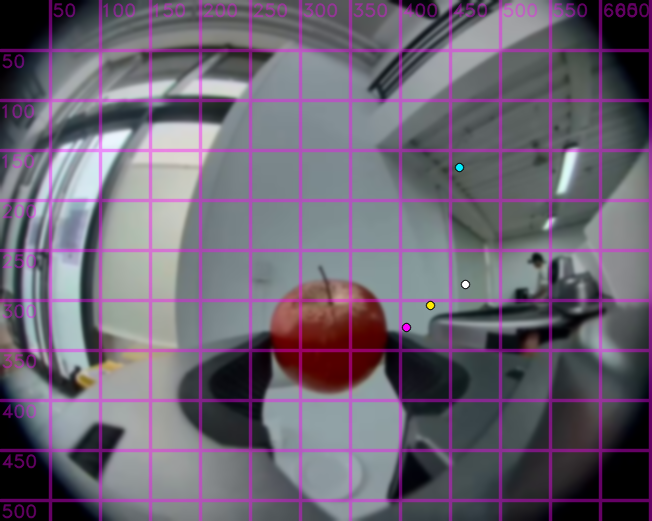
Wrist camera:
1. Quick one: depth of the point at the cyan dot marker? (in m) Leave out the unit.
1.447
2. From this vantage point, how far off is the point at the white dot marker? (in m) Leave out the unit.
2.100
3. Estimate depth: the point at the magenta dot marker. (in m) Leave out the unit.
1.005
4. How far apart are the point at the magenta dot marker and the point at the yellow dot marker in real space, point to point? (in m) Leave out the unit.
0.388
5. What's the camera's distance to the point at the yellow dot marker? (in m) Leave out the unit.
1.189
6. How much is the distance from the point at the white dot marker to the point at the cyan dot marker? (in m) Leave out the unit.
1.870
